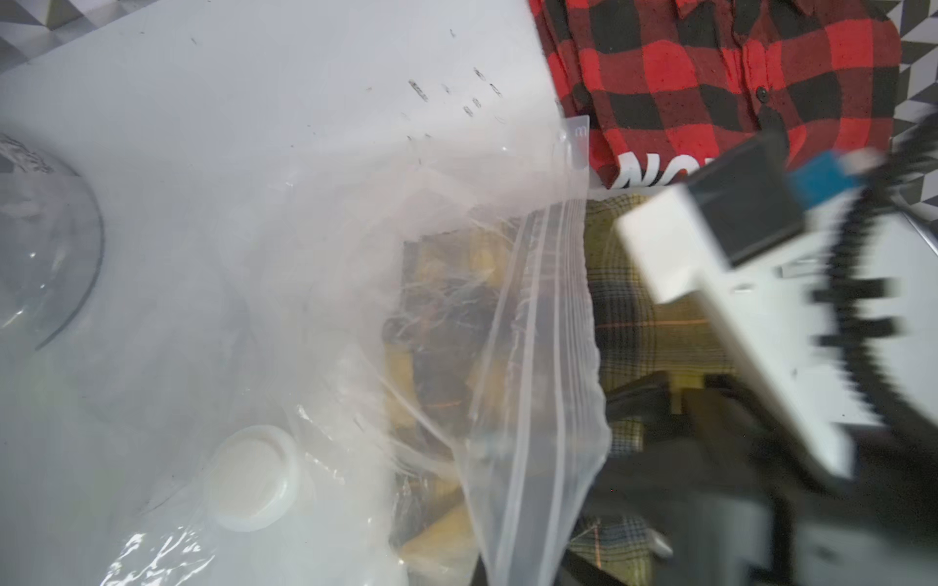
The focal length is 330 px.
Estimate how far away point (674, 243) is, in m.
0.103
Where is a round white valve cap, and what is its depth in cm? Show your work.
Location: (250, 477)
Edges: (203, 478), (301, 478)
Apparent size = 301 - 203 = 98 px
Real size ≈ 5.6 cm
Depth = focal length * real size / apparent size = 330 * 5.6 / 98 = 18.9 cm
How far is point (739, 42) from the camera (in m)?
0.254
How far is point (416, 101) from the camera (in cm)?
25.4
